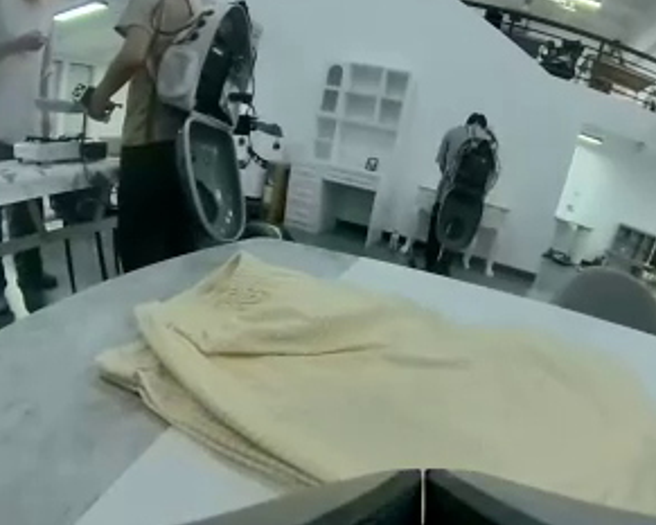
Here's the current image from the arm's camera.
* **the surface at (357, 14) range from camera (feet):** 12
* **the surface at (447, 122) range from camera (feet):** 12
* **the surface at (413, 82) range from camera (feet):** 11
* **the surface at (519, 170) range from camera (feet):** 11
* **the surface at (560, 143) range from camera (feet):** 10
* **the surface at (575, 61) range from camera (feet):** 13
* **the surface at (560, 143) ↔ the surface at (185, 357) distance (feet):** 14
